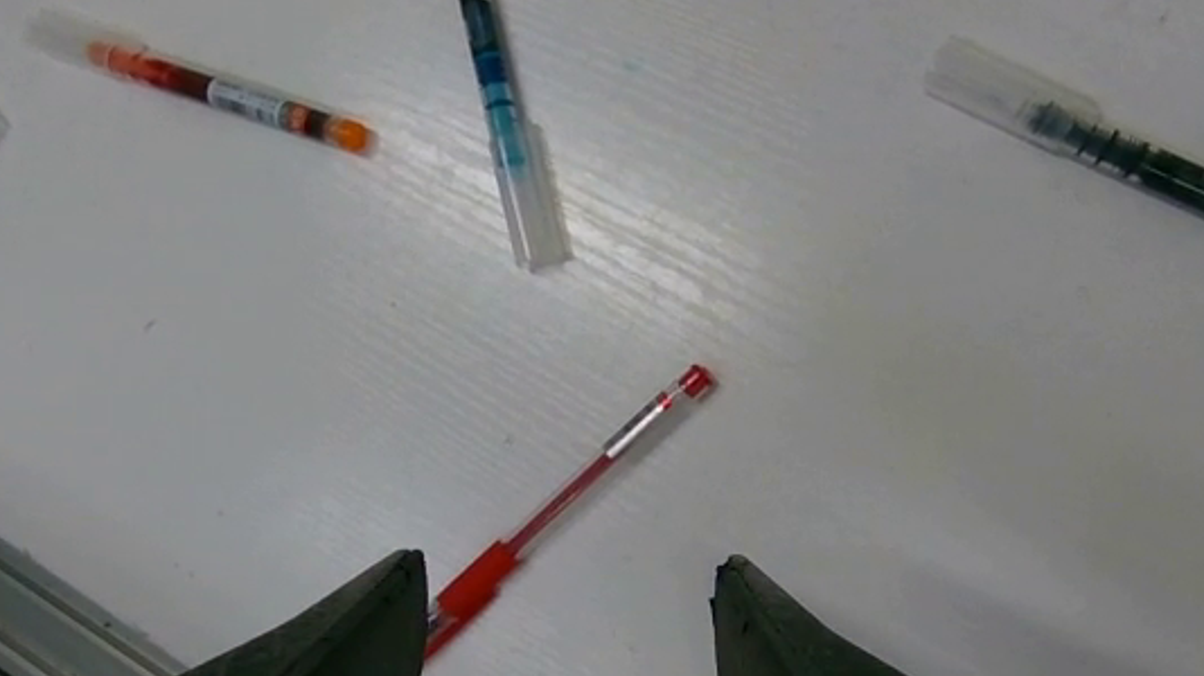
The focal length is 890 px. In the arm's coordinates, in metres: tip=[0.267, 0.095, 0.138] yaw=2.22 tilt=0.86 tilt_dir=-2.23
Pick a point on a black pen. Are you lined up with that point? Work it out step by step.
Black pen: pixel (1123, 152)
Spot straight below the gripper: (702, 504)
Error right in the picture ≈ 0.110 m
Error up in the picture ≈ 0.095 m
Picture right, in the arm's axes = (cos(yaw), sin(yaw)) = (cos(2.22), sin(2.22)) = (-0.605, 0.797)
Picture up, in the arm's axes = (-sin(yaw), cos(yaw)) = (-0.797, -0.605)
Move = error right × picture right + error up × picture up = 0.110 × (-0.605, 0.797) + 0.095 × (-0.797, -0.605) = (-0.142, 0.030) m
New position = tip + move = (0.267, 0.095) + (-0.142, 0.030) = (0.125, 0.125) m
Length of the move = √((-0.142)² + 0.030²) = 0.145 m
Lined up (within 0.02 m)? 0.145 ≥ 0.02, so no
